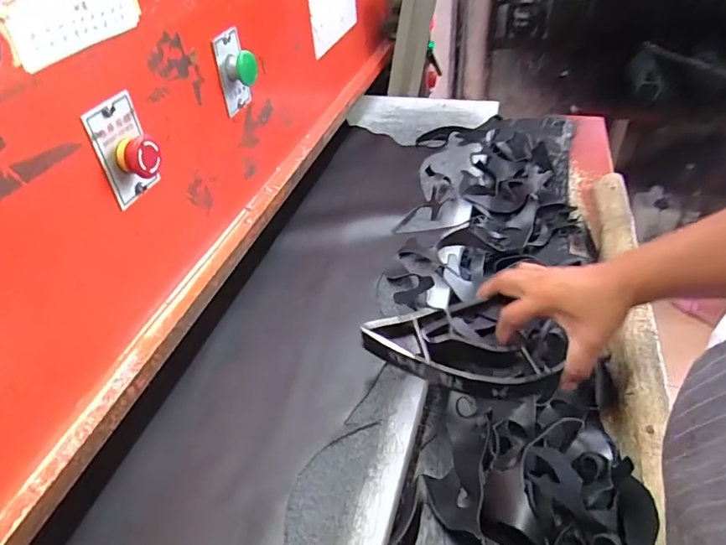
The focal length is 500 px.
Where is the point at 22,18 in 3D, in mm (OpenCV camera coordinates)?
(-231, -172, 340)

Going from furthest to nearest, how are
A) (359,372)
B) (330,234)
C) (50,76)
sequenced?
(330,234), (359,372), (50,76)

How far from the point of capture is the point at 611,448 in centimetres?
44.5

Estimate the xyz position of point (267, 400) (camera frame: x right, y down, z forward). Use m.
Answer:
(-0.098, 0.132, 0.518)

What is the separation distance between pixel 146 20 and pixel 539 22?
7.140 ft

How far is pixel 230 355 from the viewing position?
1.821 ft

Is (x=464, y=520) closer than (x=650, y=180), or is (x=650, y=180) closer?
(x=464, y=520)

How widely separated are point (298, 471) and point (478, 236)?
415 mm

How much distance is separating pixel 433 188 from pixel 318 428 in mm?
459

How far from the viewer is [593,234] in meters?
0.727

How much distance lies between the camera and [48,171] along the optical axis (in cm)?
37.8

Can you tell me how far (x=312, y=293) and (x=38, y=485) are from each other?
0.344 meters

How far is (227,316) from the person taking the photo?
1.984 feet

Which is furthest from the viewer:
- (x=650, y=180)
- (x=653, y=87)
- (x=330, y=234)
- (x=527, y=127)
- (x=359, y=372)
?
(x=650, y=180)

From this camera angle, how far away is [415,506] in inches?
18.01

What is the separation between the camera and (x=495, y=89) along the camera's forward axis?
2.325 m

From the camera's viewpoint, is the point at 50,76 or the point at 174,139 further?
the point at 174,139

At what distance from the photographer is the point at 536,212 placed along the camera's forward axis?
77.5 centimetres

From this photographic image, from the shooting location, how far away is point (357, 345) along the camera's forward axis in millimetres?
571

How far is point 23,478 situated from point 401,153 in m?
0.754

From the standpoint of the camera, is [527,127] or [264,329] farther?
[527,127]

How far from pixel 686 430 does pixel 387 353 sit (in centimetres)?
27.2

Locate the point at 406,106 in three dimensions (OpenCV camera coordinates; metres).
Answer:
(0.095, -0.364, 1.101)
